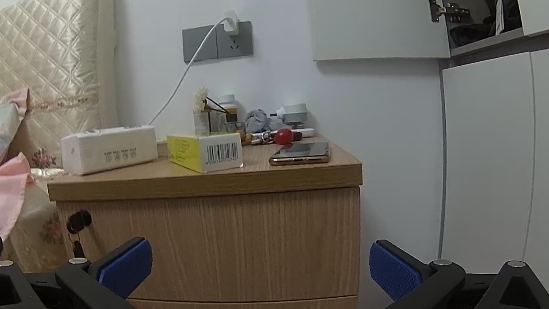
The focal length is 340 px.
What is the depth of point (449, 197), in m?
0.76
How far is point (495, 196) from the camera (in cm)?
54.0
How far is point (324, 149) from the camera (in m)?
0.43
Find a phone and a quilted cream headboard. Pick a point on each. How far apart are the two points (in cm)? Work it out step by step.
Phone: pixel (291, 154), depth ≈ 41.2 cm
Quilted cream headboard: pixel (51, 44), depth ≈ 68.7 cm
Gap in the image plane ≈ 62.0 cm
Depth gap = 68.7 - 41.2 = 27.5 cm
Distance = √(gap in the image plane² + depth gap²) = √(62.0² + 27.5²) = 67.8 cm
